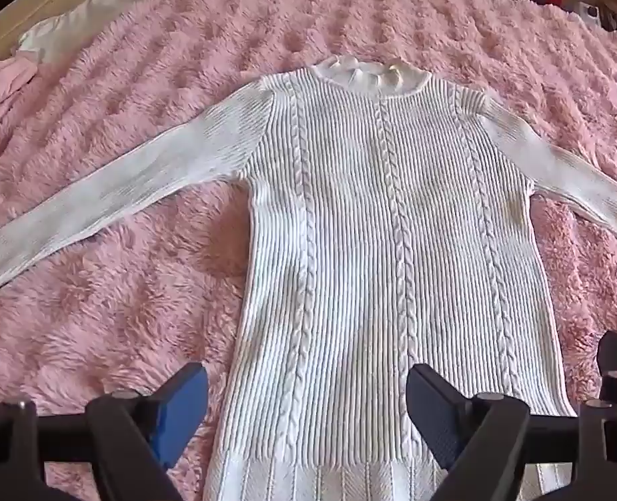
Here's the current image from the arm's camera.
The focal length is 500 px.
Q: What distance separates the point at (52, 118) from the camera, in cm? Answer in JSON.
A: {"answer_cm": 55.7}
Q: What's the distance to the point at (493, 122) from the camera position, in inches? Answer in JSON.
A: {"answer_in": 24.0}
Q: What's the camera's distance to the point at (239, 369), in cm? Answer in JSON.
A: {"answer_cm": 37.8}
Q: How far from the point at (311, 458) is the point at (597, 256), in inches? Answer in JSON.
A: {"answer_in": 14.7}
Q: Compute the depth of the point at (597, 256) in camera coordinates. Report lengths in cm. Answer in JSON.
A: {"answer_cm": 48.1}
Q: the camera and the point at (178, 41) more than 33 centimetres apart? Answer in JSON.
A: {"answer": true}
